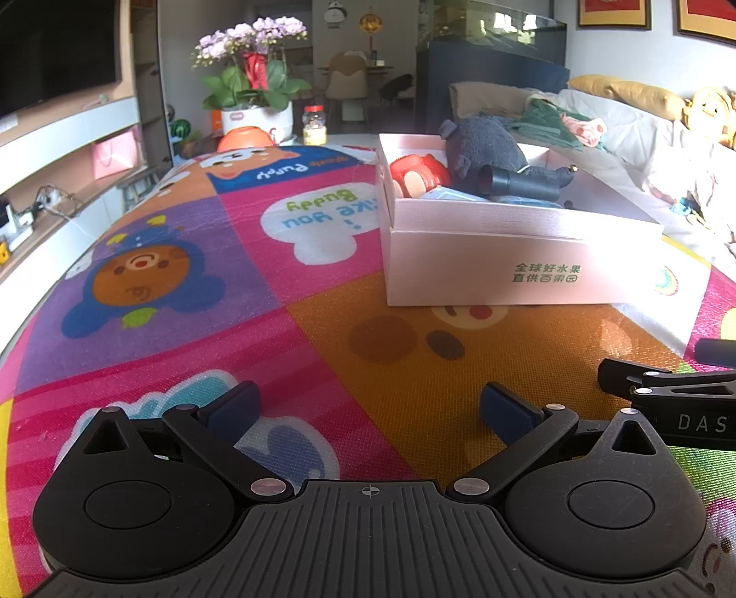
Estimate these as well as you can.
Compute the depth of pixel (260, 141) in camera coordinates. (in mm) 767 mm.
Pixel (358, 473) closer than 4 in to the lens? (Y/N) N.
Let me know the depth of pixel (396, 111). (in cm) 347.4 cm.
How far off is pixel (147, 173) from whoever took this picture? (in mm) 1848 mm.
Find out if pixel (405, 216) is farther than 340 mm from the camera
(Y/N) N.
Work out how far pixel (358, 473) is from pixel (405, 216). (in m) 0.124 m.
